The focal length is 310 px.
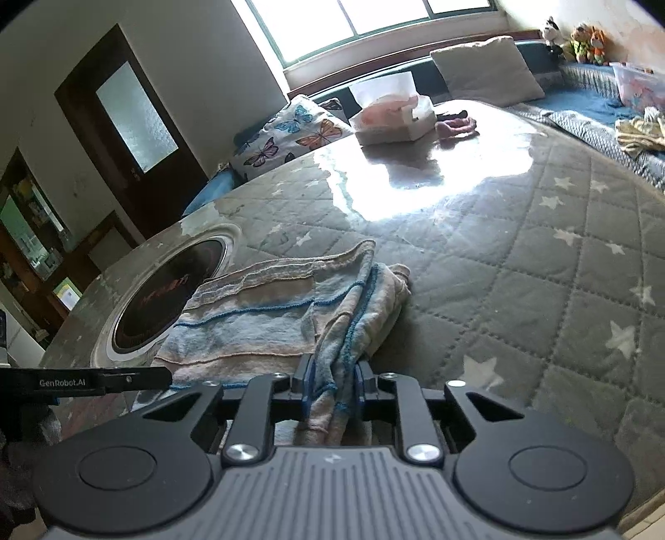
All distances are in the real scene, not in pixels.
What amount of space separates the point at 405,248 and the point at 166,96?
2283 mm

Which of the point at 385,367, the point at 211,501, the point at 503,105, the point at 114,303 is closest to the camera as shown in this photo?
the point at 211,501

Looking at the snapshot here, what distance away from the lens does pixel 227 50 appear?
150.3cm

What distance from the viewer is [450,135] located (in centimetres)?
38.2

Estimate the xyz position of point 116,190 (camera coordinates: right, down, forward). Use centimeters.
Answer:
(-185.8, -83.8, 209.5)

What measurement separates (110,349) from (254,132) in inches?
69.81

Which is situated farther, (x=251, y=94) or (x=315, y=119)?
(x=251, y=94)

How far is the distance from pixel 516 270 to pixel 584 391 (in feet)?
0.31

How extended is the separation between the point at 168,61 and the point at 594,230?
239.4cm

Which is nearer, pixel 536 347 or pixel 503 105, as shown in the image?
pixel 536 347

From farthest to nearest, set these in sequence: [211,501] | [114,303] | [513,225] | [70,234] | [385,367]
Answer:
[70,234] > [114,303] > [513,225] > [385,367] > [211,501]

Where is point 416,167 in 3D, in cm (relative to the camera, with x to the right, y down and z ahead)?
(10.4, -14.8, 35.1)

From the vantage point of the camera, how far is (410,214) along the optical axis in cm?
27.9

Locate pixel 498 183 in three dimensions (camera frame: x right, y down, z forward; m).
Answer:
(0.160, -0.101, 0.257)

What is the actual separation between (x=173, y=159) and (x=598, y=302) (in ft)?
8.67

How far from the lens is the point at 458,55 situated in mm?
1317

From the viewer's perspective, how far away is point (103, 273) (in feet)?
2.56

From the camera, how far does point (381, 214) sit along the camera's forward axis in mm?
299

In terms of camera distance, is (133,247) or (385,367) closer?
(385,367)

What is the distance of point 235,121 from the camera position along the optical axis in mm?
1822

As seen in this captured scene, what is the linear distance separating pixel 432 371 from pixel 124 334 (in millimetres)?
428

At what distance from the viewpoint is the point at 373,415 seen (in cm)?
9.3

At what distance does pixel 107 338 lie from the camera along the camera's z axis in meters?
0.40
